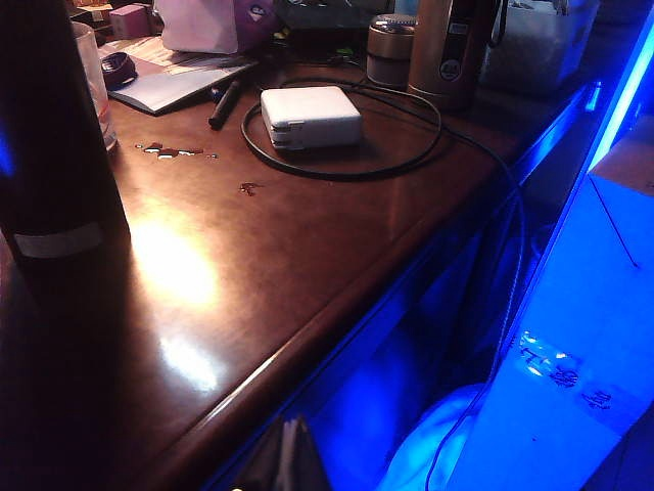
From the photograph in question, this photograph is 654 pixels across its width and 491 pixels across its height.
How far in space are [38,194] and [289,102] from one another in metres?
0.231

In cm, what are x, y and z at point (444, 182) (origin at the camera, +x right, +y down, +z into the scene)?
(8.9, -4.9, 37.4)

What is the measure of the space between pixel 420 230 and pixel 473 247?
17.77 inches

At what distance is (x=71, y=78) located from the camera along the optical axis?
0.228 metres

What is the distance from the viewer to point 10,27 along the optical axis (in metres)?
0.197

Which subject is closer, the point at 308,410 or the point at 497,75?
the point at 308,410

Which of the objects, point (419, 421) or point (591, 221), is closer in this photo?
point (591, 221)

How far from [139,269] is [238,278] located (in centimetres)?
5.9

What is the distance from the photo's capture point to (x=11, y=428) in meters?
0.194

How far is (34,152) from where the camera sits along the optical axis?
0.753ft

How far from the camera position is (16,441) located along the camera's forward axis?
190 millimetres

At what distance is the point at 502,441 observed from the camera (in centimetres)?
48.8

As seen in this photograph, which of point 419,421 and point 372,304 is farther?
point 419,421

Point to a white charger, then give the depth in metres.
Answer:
(309,115), 0.395 metres

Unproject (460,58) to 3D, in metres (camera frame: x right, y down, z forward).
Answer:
(0.125, -0.182, 0.458)

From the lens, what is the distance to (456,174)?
1.264 feet

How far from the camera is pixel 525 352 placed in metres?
0.428

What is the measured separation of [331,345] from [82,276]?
0.488 feet
